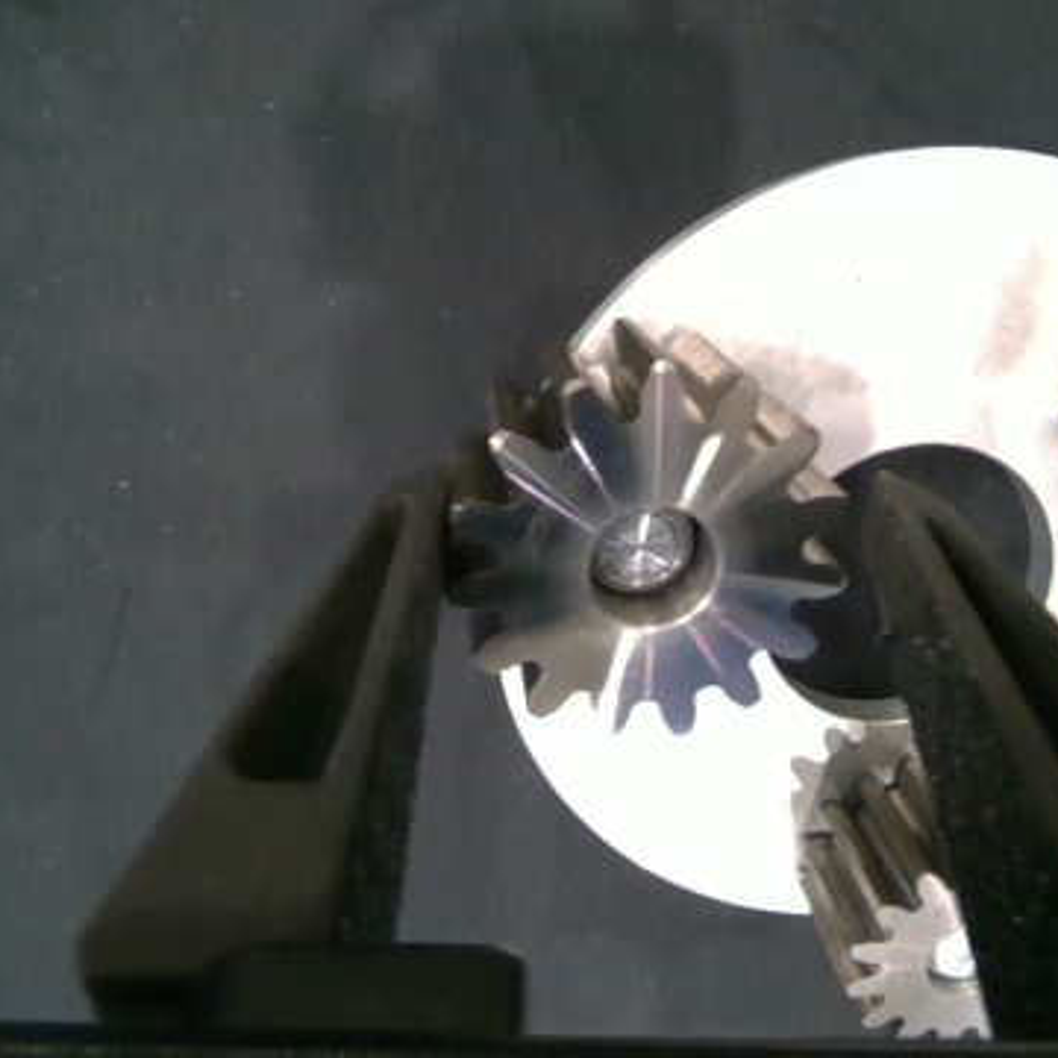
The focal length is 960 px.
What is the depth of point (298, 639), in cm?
9.1
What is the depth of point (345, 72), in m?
0.131
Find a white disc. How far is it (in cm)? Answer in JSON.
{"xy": [909, 283], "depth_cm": 14.0}
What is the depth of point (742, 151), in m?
0.140
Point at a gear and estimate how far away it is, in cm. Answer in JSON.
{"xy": [653, 571], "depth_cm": 12.1}
